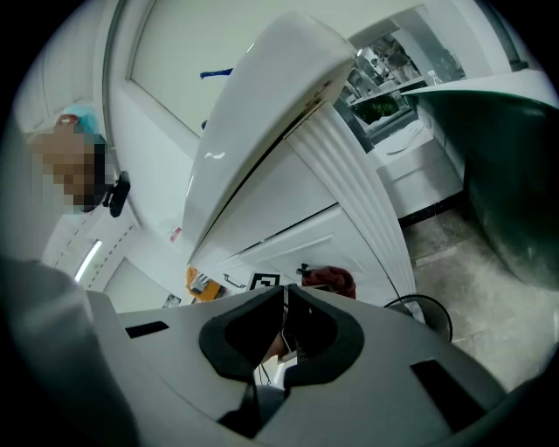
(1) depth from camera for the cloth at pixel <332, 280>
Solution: 0.241 m
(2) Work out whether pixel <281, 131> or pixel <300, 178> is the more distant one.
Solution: Pixel <300, 178>
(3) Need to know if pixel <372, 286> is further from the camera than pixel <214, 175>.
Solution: Yes
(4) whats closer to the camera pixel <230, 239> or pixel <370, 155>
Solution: Pixel <230, 239>
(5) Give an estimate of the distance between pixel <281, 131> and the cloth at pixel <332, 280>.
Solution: 0.257 m
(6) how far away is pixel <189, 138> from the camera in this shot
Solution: 0.717 m
